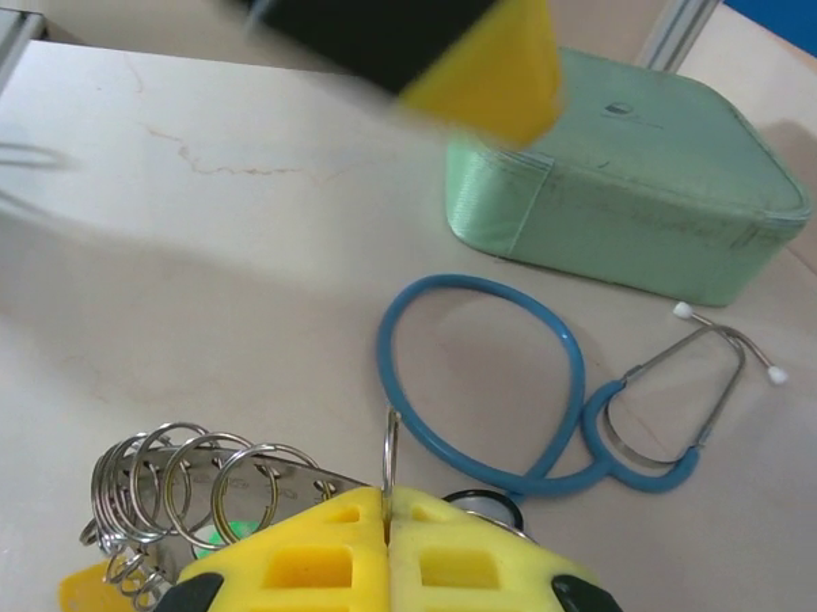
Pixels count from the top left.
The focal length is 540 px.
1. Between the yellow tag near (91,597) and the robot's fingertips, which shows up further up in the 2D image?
The robot's fingertips.
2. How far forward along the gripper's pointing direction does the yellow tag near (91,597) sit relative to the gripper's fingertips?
Roughly 5.9 cm.
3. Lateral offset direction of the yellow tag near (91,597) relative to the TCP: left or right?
Left!
